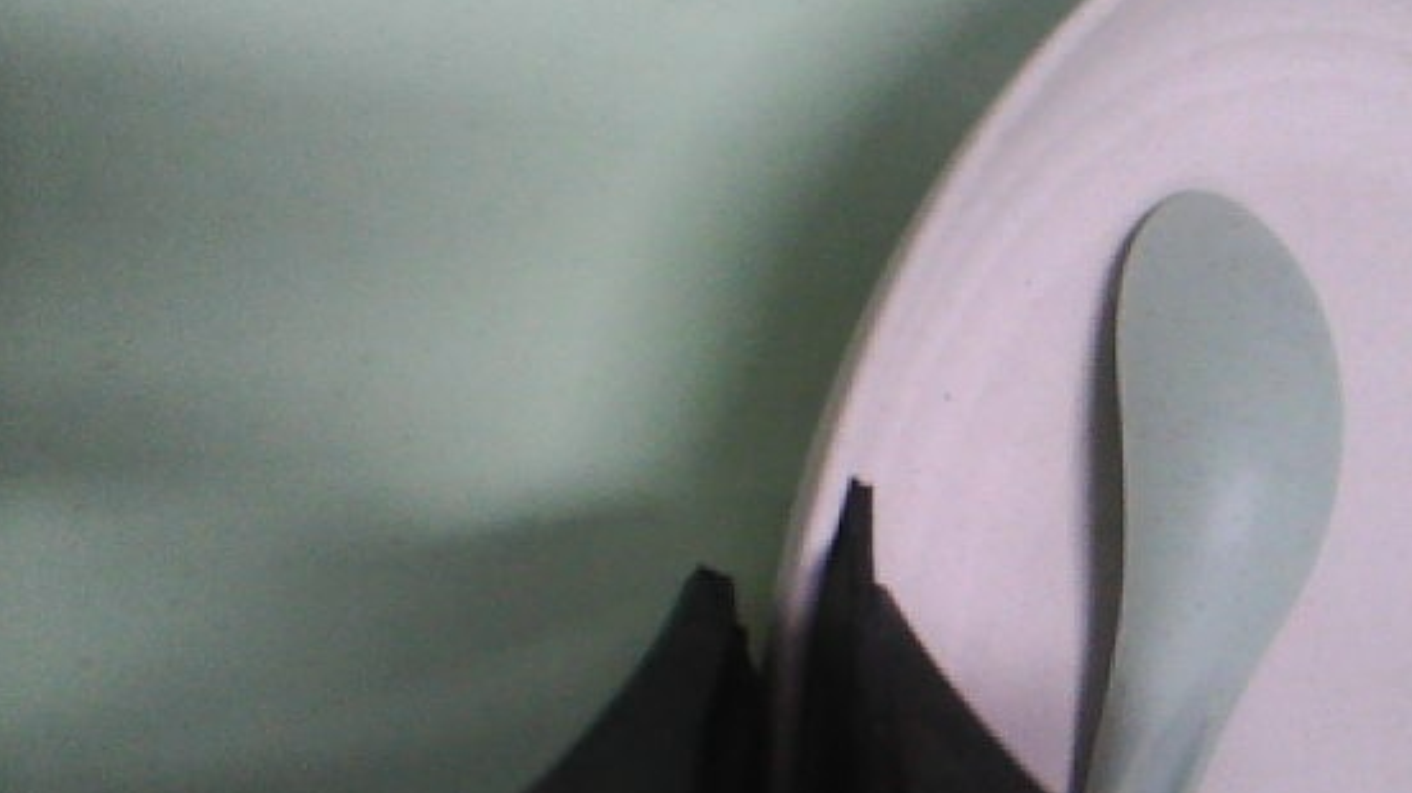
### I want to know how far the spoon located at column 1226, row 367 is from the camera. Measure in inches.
approx. 6.9 inches

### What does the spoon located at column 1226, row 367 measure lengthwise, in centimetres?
approx. 8.0 centimetres

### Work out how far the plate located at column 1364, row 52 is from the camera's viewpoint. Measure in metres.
approx. 0.187 metres

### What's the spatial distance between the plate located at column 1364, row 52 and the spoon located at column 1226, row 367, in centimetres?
approx. 5.4 centimetres

